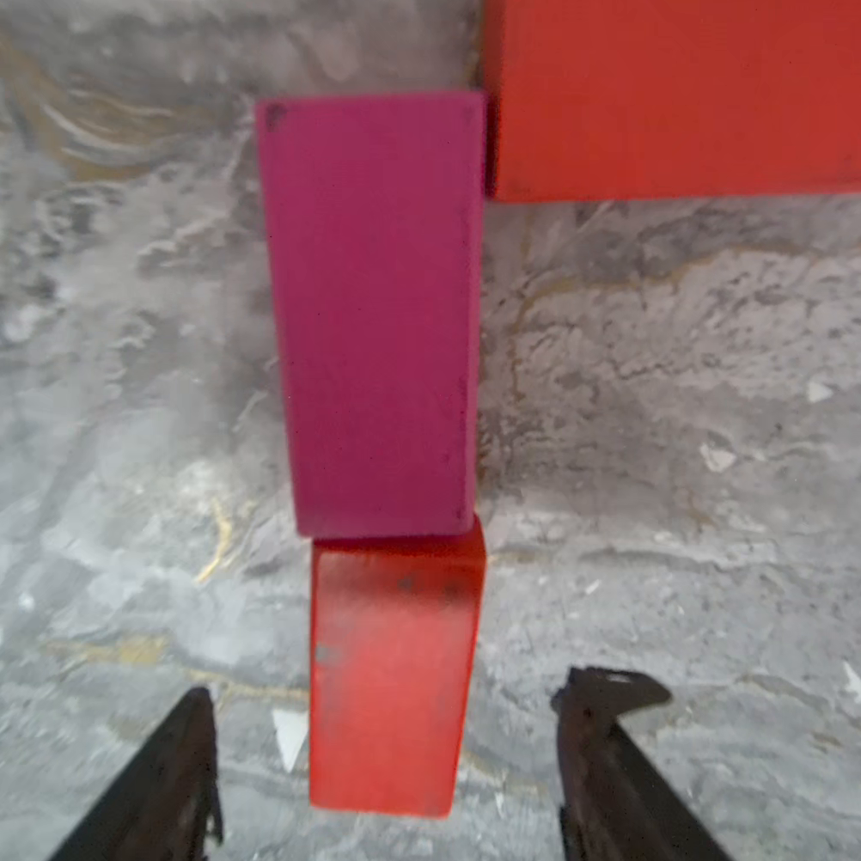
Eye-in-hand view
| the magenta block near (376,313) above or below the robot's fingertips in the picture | above |
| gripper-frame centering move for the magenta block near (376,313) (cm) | left 0.3, then up 6.2 |
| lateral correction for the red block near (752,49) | right |
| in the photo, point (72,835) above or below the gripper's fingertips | below |
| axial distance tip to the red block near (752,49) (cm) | 1.5 |
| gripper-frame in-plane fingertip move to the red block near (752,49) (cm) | right 4.2, then up 9.1 |
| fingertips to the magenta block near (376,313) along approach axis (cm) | 1.2 |
